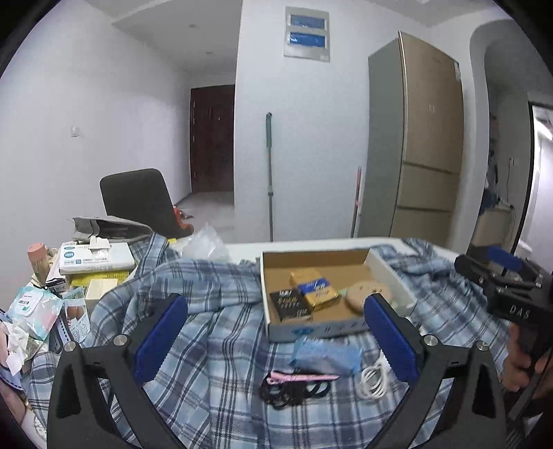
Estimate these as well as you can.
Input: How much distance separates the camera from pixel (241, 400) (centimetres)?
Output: It's about 18.1 centimetres away.
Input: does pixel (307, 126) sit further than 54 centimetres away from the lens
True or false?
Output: True.
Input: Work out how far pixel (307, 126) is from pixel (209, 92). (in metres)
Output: The distance is about 3.164 metres.
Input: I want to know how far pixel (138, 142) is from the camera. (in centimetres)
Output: Its depth is about 197.3 centimetres.
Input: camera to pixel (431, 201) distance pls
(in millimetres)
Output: Close to 1024 millimetres.
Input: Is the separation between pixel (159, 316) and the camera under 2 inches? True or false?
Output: False.
